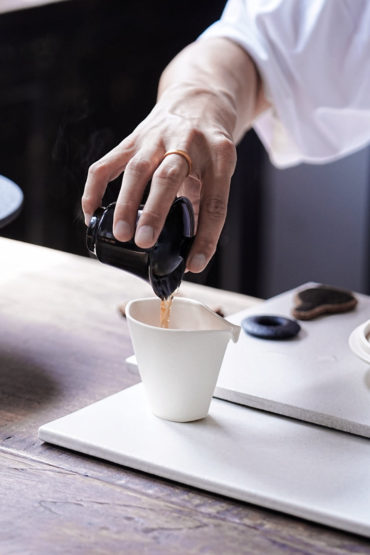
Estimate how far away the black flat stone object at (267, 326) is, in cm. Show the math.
Opposite edges: (241, 324), (300, 330)
Physical size ~ 5.4 cm
Size in pixels = sqrt((300 - 241)**2 + (330 - 324)**2) = 59 px
Focal length ~ 1450 px
Distance from the camera = focal length * physical size / size in pixels = 1450 * 5.4 / 59 = 132.7 cm
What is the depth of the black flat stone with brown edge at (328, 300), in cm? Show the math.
Opposite edges: (292, 313), (356, 299)
Physical size ~ 6.4 cm
Size in pixels = sqrt((356 - 292)**2 + (313 - 299)**2) = 66 px
Distance from the camera = focal length * physical size / size in pixels = 1450 * 6.4 / 66 = 140.6 cm
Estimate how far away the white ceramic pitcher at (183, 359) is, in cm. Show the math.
Opposite edges: (183, 298), (183, 422)
Physical size ~ 9.5 cm
Size in pixels = 422 - 298 = 124 px
Distance from the camera = focal length * physical size / size in pixels = 1450 * 9.5 / 124 = 111.1 cm
